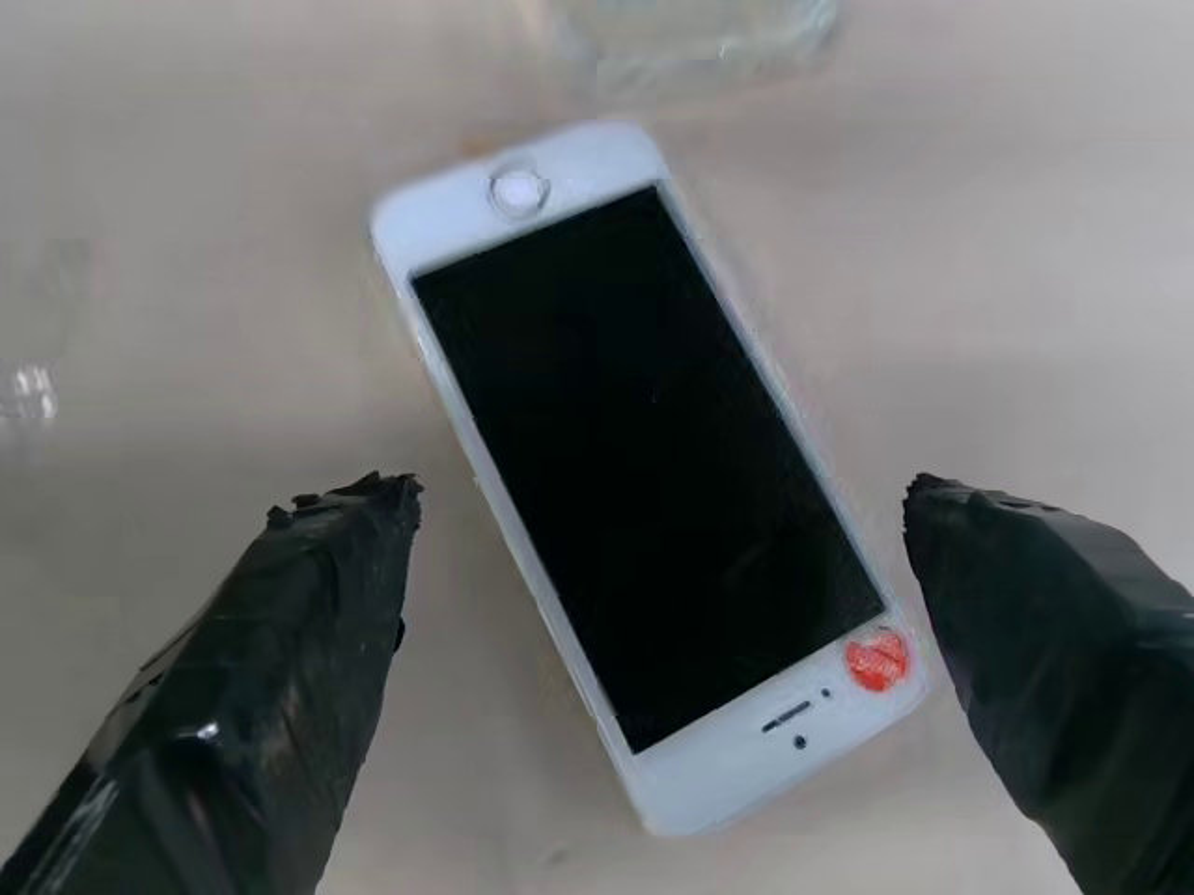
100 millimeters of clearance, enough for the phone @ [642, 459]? yes
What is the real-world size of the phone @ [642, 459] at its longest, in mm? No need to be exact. 118 millimeters
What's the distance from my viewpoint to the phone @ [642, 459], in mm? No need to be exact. 120 millimeters
